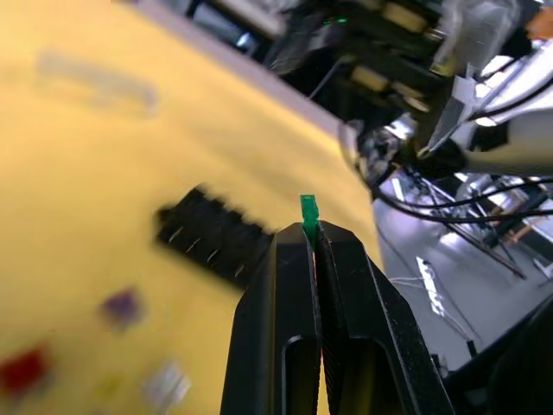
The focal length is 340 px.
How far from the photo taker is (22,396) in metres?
0.127

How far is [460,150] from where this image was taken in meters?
0.367

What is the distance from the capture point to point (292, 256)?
0.072 meters

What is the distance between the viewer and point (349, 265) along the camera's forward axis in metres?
0.070

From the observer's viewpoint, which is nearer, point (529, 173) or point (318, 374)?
point (318, 374)

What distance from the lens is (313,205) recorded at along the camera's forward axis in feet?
0.332

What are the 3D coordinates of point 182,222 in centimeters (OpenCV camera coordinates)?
(-5.9, 1.2, 21.1)

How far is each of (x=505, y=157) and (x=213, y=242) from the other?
0.308 meters

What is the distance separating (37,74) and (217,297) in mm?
244

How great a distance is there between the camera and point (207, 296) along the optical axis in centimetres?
20.4

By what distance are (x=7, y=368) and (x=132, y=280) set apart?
0.216 ft

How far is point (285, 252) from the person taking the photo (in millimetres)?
73

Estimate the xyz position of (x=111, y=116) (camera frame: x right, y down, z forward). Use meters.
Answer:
(-0.145, -0.076, 0.293)

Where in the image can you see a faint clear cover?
(96, 78)

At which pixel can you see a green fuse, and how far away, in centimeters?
(308, 209), 9.9 centimeters

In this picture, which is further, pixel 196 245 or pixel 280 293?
pixel 196 245

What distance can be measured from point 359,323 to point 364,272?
0.012 metres

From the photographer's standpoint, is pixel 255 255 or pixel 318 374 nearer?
pixel 318 374

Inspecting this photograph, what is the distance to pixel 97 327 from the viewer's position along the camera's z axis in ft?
0.520
